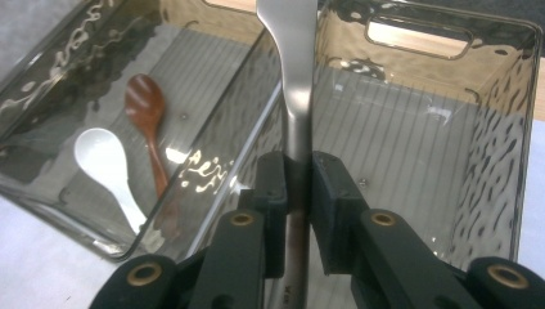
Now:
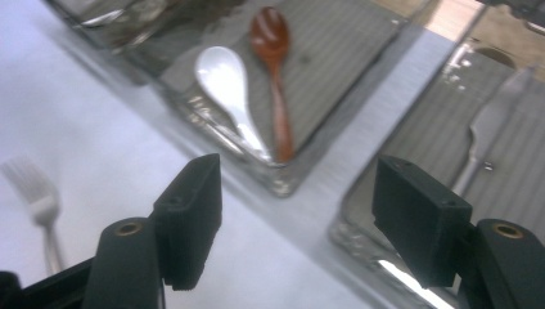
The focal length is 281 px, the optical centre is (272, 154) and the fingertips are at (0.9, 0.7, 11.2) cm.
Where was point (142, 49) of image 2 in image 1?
[22, 148]
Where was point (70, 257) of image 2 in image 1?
out of view
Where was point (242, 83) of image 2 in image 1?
[124, 159]
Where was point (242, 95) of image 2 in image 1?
[125, 172]
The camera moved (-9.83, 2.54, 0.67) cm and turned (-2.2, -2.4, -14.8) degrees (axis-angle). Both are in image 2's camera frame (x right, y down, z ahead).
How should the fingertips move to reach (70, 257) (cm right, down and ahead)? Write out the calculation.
In image 1: out of view, so can't triangulate
Depth by eye ≈ 22.4 cm
Right of the camera ≈ -16.3 cm
Down from the camera ≈ 8.3 cm
Offset = (right, down, depth) - fingertips = (-16.3, 8.3, 22.4) - (0.9, 0.7, 11.2) = (-17.2, 7.6, 11.2) cm
If I closed now, would that point be between the fingertips? no
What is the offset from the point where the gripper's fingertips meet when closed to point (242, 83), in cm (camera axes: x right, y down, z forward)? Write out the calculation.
In image 1: (124, 159)
Lens distortion: small
Without the rotation = (124, 159) rotated by (2.2, 2.4, 14.8) degrees = (143, 113)
Disparity in x = 143 - 242 = -99 px
Pixels from centre = 143 - 272 = -129 px
Depth = (focal length * move right - pixels from centre * move ahead) / disparity = (281 * (-9.83) - (-129) * 0.67) / (-99) = (-2762.23 - (-86.43)) / (-99) = -2675.8 / (-99) = 27.0 cm
Right of the camera = (x - centre x) * depth / focal length = (242 - 272) * 27.0 / 281 = -2.9 cm
Down from the camera = (y - centre y) * depth / focal length = (83 - 154) * 27.0 / 281 = -6.8 cm
Offset = (right, down, depth) - fingertips = (-2.9, -6.8, 27.0) - (0.9, 0.7, 11.2) = (-3.8, -7.5, 15.8) cm
If I closed now, would that point be between the fingertips? no
